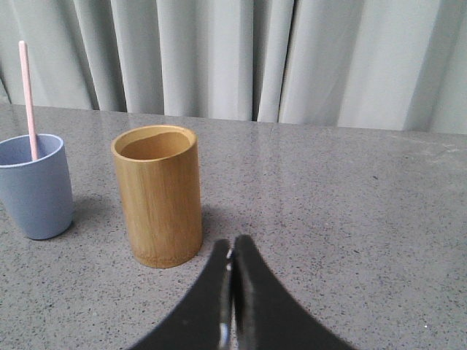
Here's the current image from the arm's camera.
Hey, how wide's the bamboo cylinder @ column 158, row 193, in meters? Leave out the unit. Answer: 0.08
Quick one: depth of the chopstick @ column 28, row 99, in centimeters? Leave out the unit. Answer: 41
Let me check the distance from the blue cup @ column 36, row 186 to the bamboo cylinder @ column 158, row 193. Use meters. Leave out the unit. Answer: 0.14
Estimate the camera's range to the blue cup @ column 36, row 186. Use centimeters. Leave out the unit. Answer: 37
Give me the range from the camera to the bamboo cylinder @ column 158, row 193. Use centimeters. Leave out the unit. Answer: 32
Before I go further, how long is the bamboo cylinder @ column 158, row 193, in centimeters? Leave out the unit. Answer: 15
